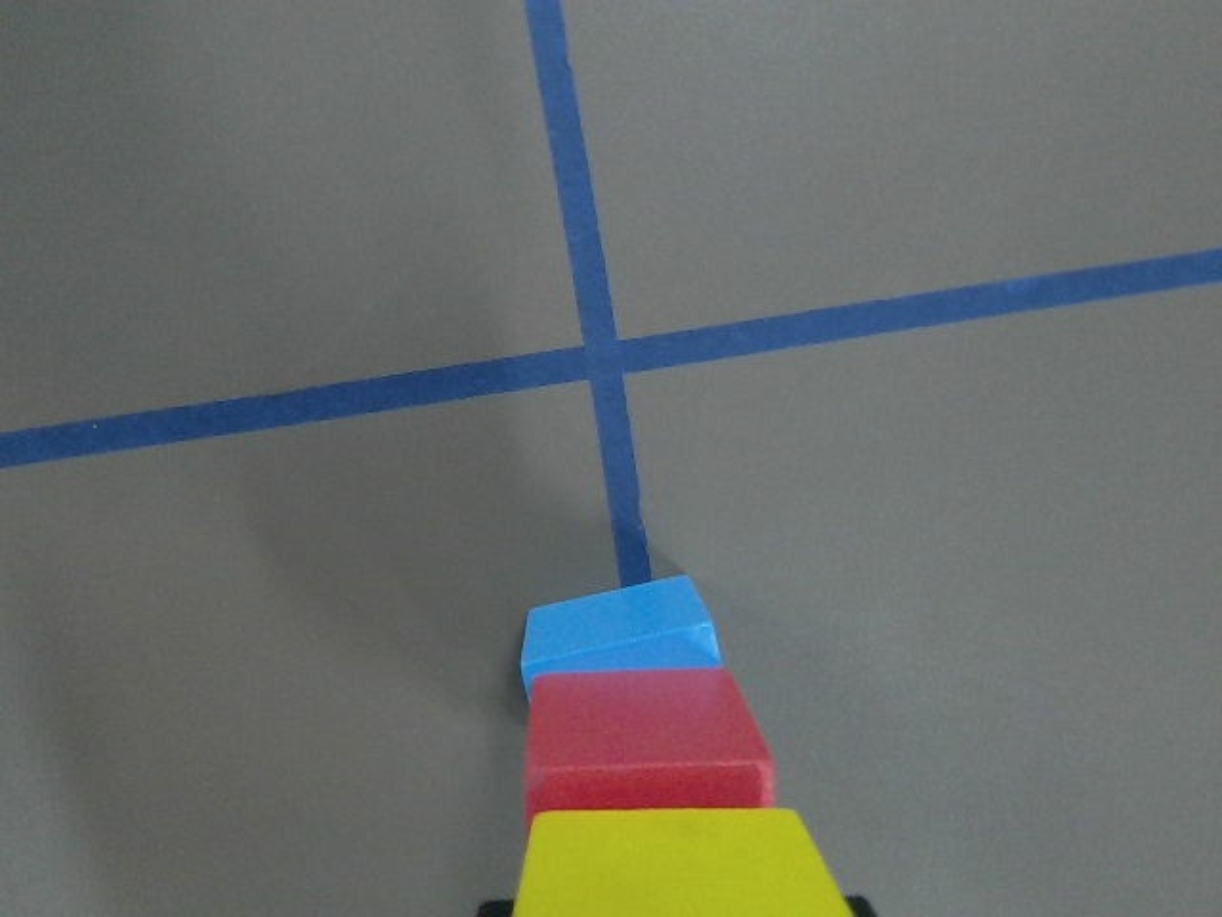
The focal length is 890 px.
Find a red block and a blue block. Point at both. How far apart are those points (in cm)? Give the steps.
Red block: pixel (663, 736), depth ≈ 18.5 cm
Blue block: pixel (652, 625), depth ≈ 23.1 cm
Offset across the image ≈ 1.5 cm
Depth offset = 23.1 - 18.5 = 4.6 cm
Straight-line distance = √(offset across the image² + depth offset²) = √(1.5² + 4.6²) = 4.8 cm
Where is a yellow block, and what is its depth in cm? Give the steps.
Position in the image: (646, 860)
Edge pixels: (526, 862), (821, 862)
Span in the image = 821 - 526 = 295 px
Physical span ≈ 4.8 cm
Depth = focal length × physical span / span in the image = 890 × 4.8 / 295 = 14.5 cm
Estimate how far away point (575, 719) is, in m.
0.195
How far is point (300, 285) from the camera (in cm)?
25.3
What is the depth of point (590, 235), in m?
0.256
